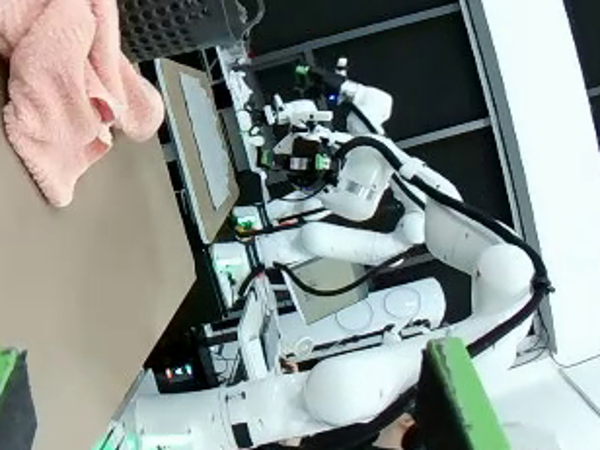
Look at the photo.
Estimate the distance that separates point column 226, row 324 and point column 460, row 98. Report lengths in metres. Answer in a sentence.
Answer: The 3D distance between point column 226, row 324 and point column 460, row 98 comes to 2.93 metres.
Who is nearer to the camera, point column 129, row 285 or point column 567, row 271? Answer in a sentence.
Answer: In the depth comparison of point column 129, row 285 and point column 567, row 271, the closer one is point column 129, row 285.
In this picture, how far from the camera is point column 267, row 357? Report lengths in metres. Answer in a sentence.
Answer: The range from the camera to point column 267, row 357 is 2.59 metres.
